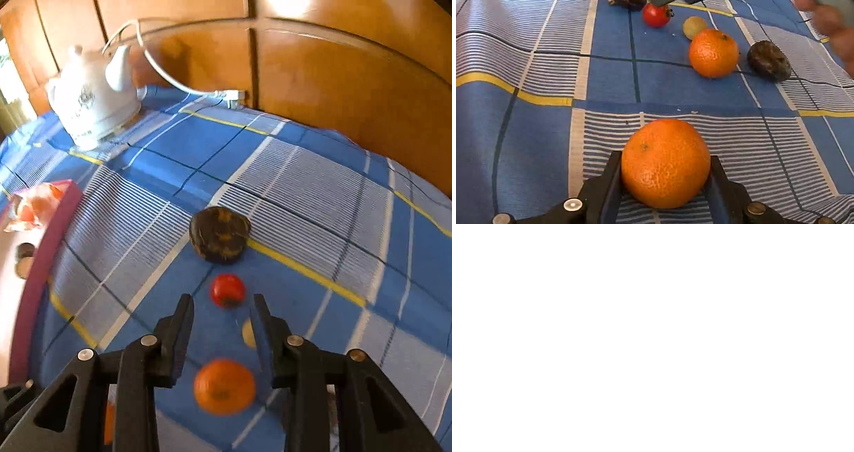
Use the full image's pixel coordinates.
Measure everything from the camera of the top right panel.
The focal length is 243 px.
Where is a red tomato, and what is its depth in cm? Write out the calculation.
Pixel: (656, 14)
Edge pixels: (642, 15), (671, 17)
Size in pixels = sqrt((671 - 642)**2 + (17 - 15)**2) = 29 px
True size ~ 2.6 cm
Depth = focal length * true size / size in pixels = 243 * 2.6 / 29 = 21.8 cm
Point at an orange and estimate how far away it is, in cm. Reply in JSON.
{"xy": [665, 163], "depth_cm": 9.5}
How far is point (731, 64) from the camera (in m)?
0.178
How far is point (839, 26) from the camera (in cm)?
9.8
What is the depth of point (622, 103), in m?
0.151
